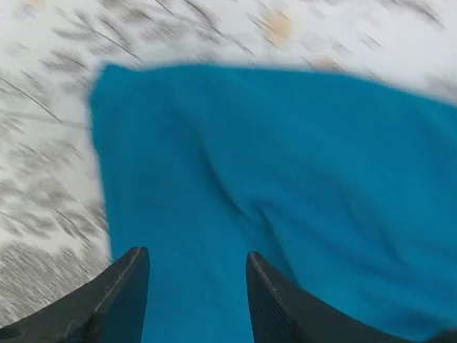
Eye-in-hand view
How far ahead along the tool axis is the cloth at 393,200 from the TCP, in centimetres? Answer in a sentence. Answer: The approach depth from the fingertips to the cloth at 393,200 is about 5.7 cm.
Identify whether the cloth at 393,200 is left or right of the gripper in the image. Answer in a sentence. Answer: In the photo, the cloth at 393,200 is found to the right of the gripper.
